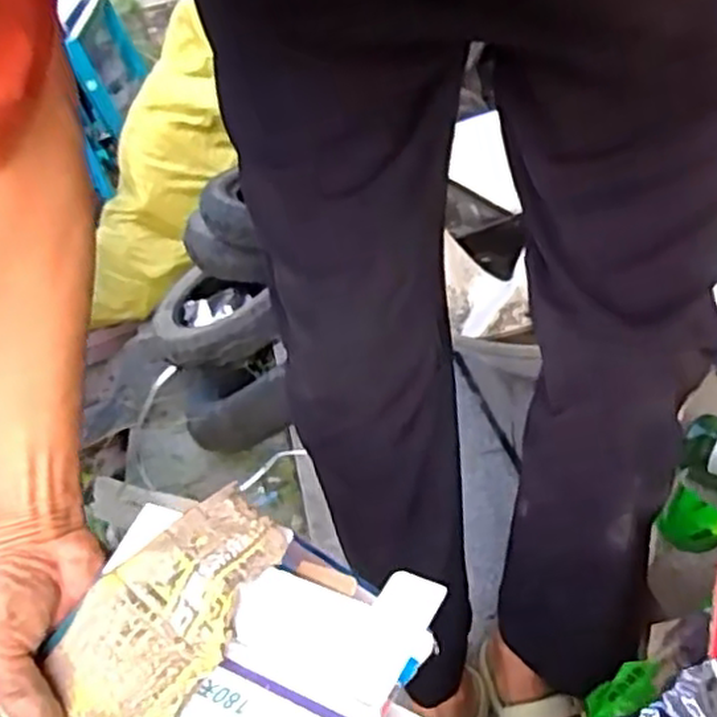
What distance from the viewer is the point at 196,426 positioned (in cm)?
134.3

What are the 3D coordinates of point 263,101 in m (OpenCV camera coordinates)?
(-0.055, -0.148, 0.509)

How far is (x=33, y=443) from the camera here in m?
0.389

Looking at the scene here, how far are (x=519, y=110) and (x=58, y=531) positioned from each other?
1.171ft

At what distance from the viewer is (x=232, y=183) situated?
1.474 meters

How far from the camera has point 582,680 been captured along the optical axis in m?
0.624

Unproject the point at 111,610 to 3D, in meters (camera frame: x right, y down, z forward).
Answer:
(-0.114, 0.121, 0.361)

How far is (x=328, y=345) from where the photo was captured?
0.534m

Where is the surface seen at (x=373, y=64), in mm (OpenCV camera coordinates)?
(11, -164, 490)

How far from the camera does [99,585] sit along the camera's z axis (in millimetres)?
376

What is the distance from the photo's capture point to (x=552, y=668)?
0.658 metres

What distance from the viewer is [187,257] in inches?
66.75

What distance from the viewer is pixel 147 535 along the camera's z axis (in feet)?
1.304
